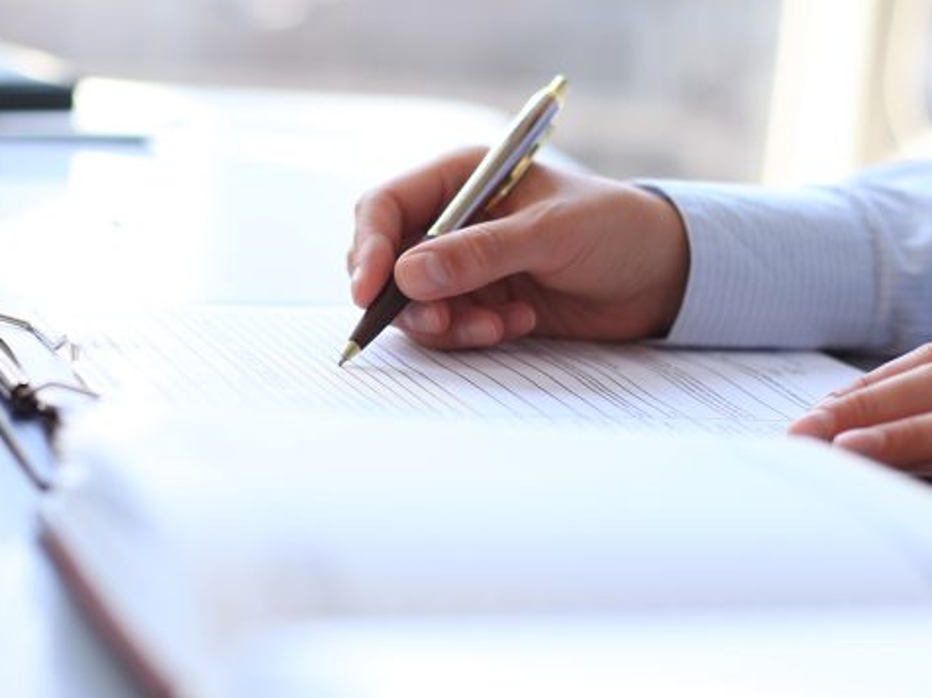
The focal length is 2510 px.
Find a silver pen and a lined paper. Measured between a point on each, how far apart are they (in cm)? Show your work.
Silver pen: at (471, 199), depth ≈ 94.4 cm
Lined paper: at (446, 381), depth ≈ 85.6 cm
Offset in the image plane ≈ 7.0 cm
Depth offset = 94.4 − 85.6 = 8.8 cm
Total distance = √(offset in the image plane² + depth offset²) = √(7.0² + 8.8²) = 11.2 cm
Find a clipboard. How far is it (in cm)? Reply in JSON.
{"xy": [8, 377], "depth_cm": 80.2}
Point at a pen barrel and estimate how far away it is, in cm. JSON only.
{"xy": [379, 314], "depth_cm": 89.6}
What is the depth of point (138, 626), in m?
0.617
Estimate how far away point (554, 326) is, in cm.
95.0
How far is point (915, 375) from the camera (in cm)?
80.8
